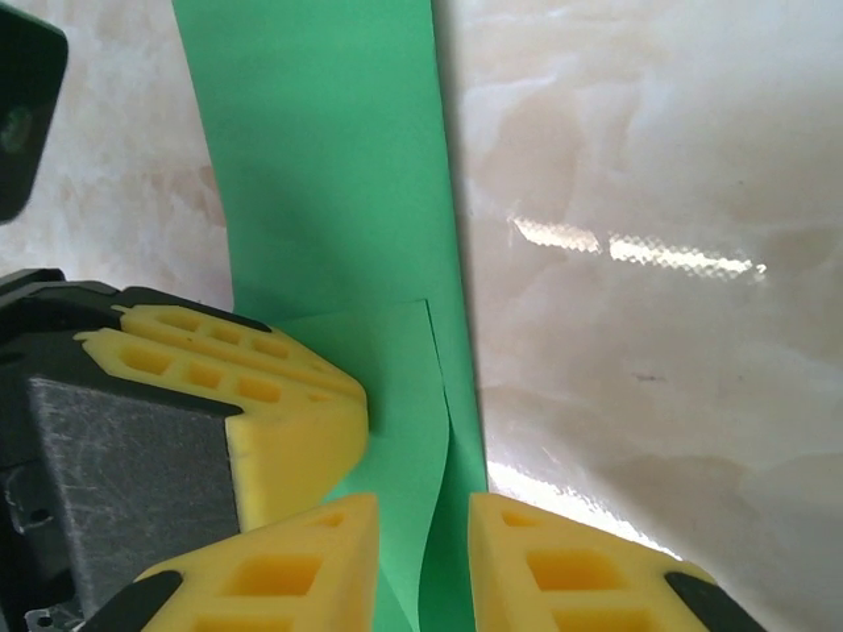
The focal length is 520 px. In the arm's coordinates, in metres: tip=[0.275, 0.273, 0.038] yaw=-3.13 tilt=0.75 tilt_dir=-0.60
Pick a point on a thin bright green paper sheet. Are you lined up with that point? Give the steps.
Thin bright green paper sheet: at (318, 91)
Going straight down, the gripper lands at: (502, 473)
Gap right in the picture ≈ -0.053 m
Gap up in the picture ≈ 0.095 m
Picture right, in the arm's axes = (cos(yaw), sin(yaw)) = (cos(-3.13), sin(-3.13)) = (-1.000, -0.012)
Picture up, in the arm's axes = (-sin(yaw), cos(yaw)) = (0.012, -1.000)
Move = gap right × picture right + gap up × picture up = -0.053 × (-1.000, -0.012) + 0.095 × (0.012, -1.000) = (0.054, -0.094) m
Goal = tip + move = (0.275, 0.273) + (0.054, -0.094) = (0.329, 0.179) m
Length of the move = √(0.054² + (-0.094)²) = 0.108 m
Lined up (within 0.02 m)? 0.108 ≥ 0.02, so no
